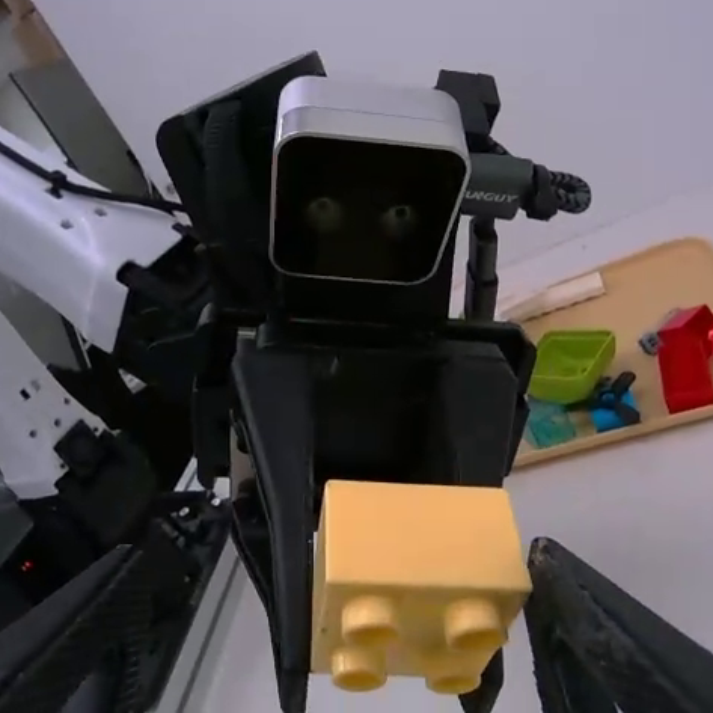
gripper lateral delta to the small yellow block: right 1.3 centimeters
